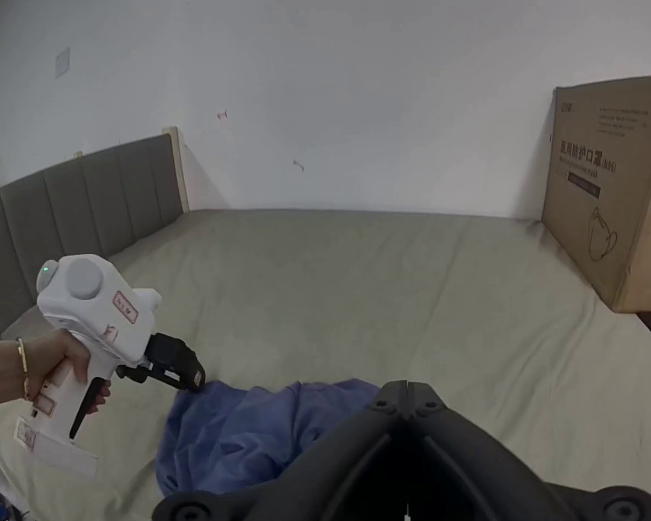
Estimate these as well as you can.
Input: Work out how far point (200, 395) is from point (529, 427). Measure in cm.
Output: 43.7 cm
Input: Guess how far point (380, 45) is from the lens. Measure in cm.
Output: 89.8 cm
Input: From this vantage point, how far off is point (219, 202)? Measure in cm.
Output: 136.2 cm
Input: What's the distance between point (340, 261) and point (219, 202)? Measure in cm.
Output: 82.1 cm
